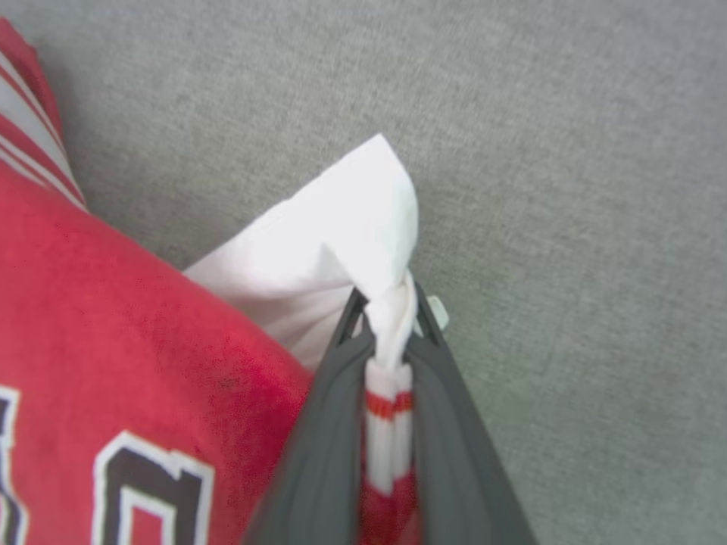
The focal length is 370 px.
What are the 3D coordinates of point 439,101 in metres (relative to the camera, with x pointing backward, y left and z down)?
(-0.130, -0.027, -0.061)

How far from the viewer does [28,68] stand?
12.2 cm

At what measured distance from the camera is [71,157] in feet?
0.447

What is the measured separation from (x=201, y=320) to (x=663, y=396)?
0.151 meters

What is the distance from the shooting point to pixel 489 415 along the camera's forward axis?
12.6 centimetres

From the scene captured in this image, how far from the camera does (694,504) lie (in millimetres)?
122

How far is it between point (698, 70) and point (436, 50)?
0.331 ft

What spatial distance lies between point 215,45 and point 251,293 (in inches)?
3.72

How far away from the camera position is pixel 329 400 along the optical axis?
67mm

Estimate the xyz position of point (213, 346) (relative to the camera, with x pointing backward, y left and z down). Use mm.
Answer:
(-80, 32, 16)

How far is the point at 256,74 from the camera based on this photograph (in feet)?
0.438

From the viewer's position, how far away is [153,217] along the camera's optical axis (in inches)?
5.25

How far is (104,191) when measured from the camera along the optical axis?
135mm

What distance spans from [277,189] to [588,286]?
0.374 ft

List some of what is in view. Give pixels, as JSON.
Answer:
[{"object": "bunched white sleeve", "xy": [354, 228]}]
